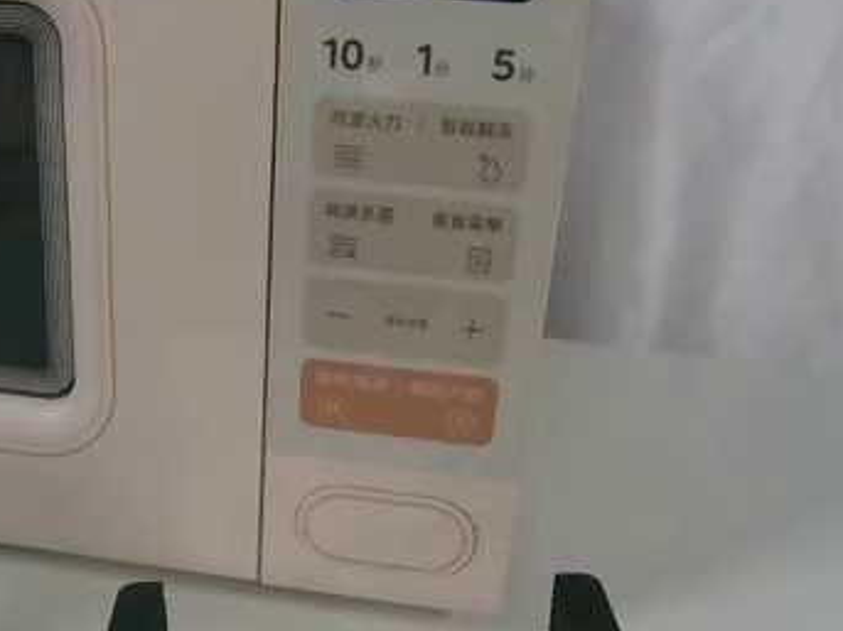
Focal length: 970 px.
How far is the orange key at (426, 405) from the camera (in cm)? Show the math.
Actual size ≈ 5.6 cm
Opposite edges: (303, 391), (494, 413)
Apparent size = √((494 − 303)² + (413 − 391)²) = 192 px
Distance = focal length × actual size / apparent size = 970 × 5.6 / 192 = 28.3 cm
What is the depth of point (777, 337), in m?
0.593
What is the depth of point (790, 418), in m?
0.476
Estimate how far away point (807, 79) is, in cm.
54.0
